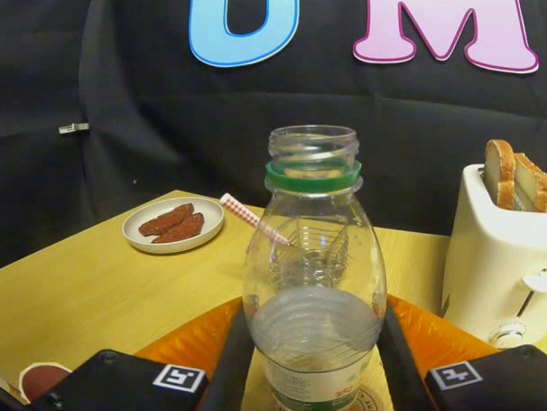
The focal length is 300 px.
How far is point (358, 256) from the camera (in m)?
0.100
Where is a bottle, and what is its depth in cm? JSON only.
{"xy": [315, 277], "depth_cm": 9.5}
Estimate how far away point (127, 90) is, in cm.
74.0
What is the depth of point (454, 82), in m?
0.454
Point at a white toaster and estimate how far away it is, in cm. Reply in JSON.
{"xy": [520, 255], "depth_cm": 17.9}
